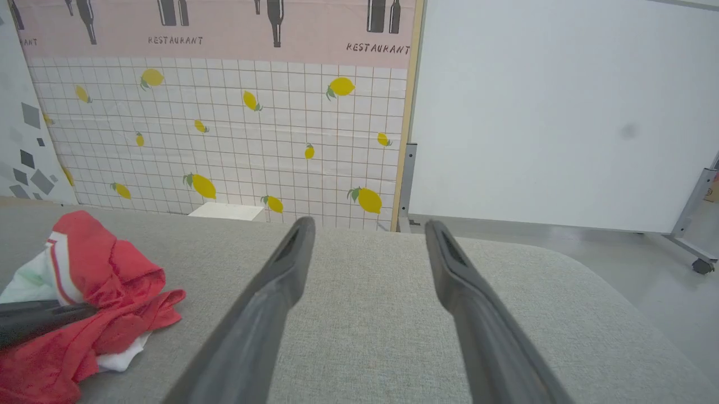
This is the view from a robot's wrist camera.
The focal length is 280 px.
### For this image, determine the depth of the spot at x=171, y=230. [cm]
It's roughly 40.7 cm from the lens.

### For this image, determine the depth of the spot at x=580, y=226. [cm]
It's roughly 111.9 cm from the lens.

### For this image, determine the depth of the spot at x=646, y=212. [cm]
It's roughly 106.9 cm from the lens.

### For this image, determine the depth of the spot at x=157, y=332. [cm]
It's roughly 24.3 cm from the lens.

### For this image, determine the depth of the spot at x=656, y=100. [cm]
It's roughly 90.6 cm from the lens.

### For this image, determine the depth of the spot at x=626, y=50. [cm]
It's roughly 85.7 cm from the lens.

